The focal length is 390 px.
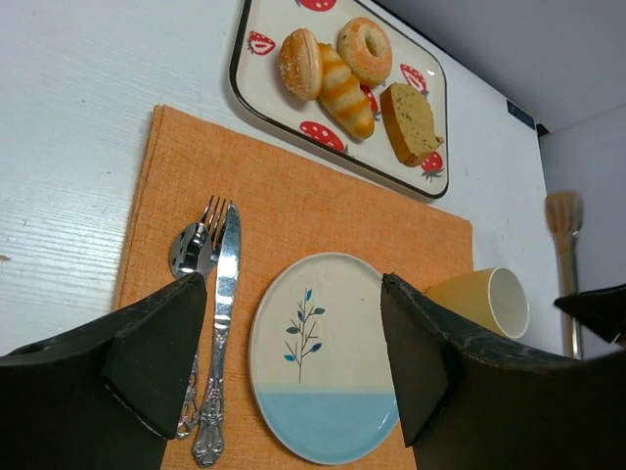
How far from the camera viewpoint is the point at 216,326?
33.9cm

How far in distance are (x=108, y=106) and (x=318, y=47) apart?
231 mm

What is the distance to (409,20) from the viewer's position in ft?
2.190

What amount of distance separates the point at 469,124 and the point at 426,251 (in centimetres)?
30.3

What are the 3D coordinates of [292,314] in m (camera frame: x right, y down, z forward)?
(-0.012, 0.075, 0.379)

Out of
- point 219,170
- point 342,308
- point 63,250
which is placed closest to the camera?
point 63,250

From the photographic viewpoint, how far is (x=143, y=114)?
0.355 meters

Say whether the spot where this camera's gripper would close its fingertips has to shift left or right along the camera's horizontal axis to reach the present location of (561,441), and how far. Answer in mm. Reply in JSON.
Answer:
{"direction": "right", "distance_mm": 38}

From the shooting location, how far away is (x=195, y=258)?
0.325m

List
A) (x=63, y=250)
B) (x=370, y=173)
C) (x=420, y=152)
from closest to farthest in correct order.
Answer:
(x=63, y=250) < (x=370, y=173) < (x=420, y=152)

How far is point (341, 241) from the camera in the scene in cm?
44.2

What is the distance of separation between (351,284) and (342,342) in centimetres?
6.4

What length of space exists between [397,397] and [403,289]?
0.112ft

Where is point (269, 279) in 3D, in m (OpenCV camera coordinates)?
(-0.036, 0.040, 0.379)

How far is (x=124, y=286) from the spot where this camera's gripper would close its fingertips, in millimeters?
202

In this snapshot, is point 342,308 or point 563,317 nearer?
point 342,308

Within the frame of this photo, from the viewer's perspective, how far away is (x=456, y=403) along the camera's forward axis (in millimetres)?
74

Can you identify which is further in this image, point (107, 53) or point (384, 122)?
point (384, 122)

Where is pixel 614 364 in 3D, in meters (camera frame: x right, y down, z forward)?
(0.032, 0.013, 0.040)

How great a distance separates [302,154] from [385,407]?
299 millimetres

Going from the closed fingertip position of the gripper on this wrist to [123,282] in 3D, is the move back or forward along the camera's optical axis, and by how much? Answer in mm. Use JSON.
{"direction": "forward", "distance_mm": 150}

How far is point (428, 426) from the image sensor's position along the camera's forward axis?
0.297 feet

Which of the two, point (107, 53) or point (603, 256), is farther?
point (603, 256)

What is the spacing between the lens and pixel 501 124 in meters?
0.751

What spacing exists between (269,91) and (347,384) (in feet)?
1.092

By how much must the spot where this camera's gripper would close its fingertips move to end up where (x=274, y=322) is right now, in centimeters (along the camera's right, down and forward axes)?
(-2.4, 6.3, 21.6)

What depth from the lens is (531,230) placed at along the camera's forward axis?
2.359 feet
